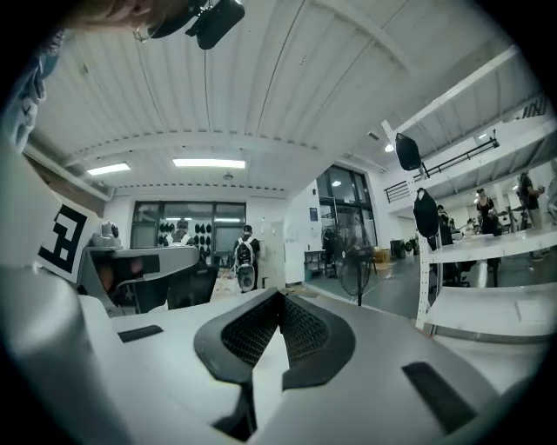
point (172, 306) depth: 64.3 centimeters
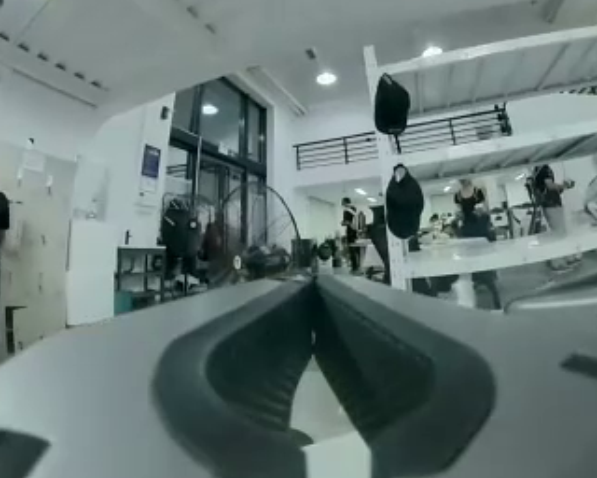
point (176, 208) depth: 384.2 centimeters
